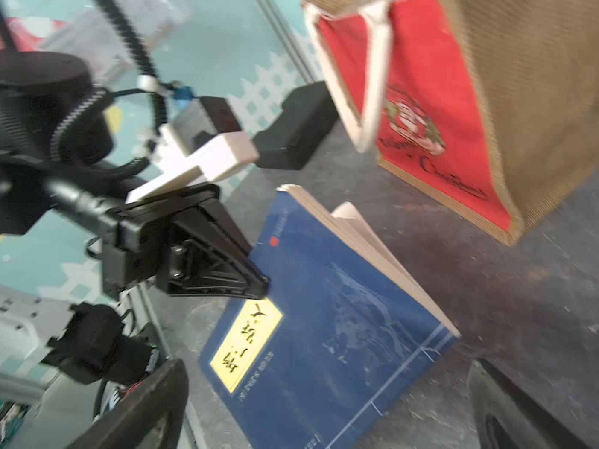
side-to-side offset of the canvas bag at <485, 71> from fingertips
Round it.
right 10 cm

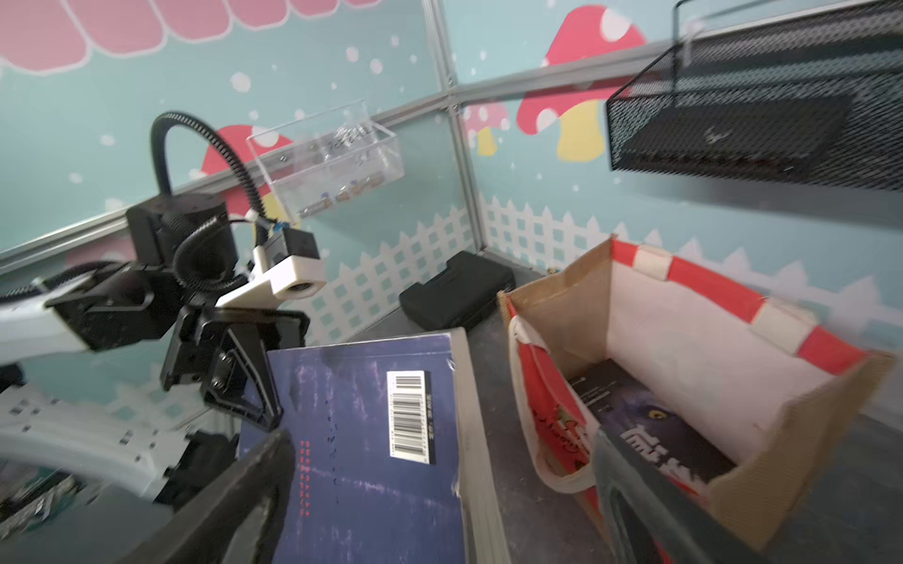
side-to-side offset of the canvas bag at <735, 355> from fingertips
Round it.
right 30 cm

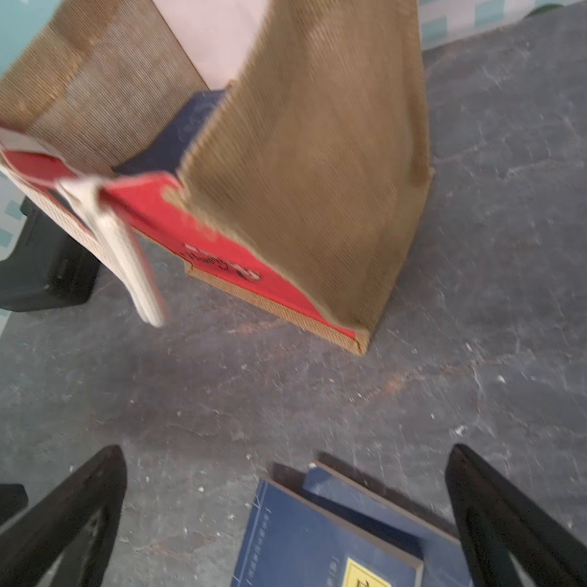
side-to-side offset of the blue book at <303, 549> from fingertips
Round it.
right 1 cm

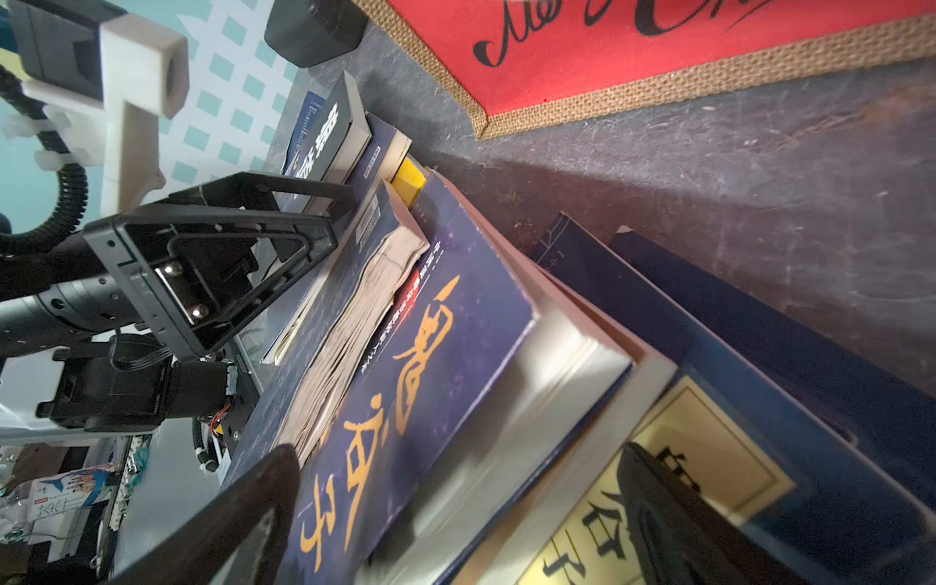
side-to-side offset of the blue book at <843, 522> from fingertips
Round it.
right 8 cm

